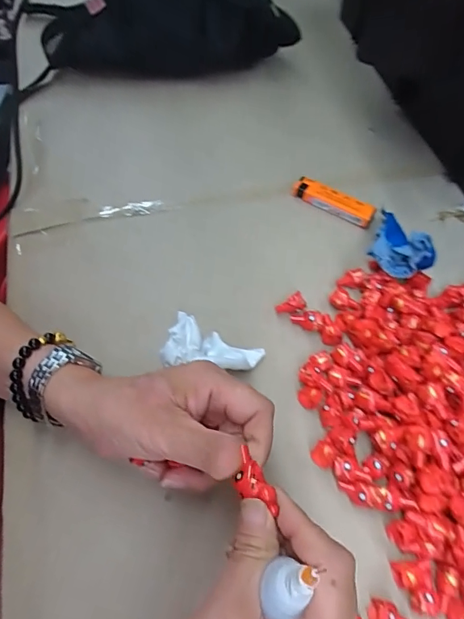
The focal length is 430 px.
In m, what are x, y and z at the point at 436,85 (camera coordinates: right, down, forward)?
(0.209, -0.229, 0.442)

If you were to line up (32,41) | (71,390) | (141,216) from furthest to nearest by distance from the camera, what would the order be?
(32,41), (141,216), (71,390)

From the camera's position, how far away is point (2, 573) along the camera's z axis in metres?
0.29

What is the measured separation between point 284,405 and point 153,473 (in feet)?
0.37

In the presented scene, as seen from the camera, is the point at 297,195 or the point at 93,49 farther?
the point at 93,49

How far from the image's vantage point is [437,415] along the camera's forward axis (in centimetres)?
30.6

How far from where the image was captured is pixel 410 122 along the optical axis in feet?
1.65

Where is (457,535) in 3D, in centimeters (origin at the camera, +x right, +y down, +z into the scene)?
(14.4, 14.5, 28.2)

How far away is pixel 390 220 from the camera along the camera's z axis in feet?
1.34

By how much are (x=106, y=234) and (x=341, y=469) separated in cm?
29.1

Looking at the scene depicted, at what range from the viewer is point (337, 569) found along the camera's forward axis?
18.9cm

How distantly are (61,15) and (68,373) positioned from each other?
1.604 feet

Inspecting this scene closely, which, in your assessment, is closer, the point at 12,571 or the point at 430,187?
the point at 12,571

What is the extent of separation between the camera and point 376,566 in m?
0.29

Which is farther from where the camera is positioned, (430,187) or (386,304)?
(430,187)

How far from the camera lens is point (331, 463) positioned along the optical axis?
0.31 metres

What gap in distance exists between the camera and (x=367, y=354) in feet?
1.13

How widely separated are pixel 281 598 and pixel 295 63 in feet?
1.85

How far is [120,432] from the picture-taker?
0.24 meters

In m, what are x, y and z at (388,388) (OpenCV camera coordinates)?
(0.114, 0.057, 0.318)

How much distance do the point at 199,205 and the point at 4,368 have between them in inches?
9.44

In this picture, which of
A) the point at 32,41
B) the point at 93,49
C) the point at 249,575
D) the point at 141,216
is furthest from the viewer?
the point at 32,41

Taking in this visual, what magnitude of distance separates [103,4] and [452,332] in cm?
48.3
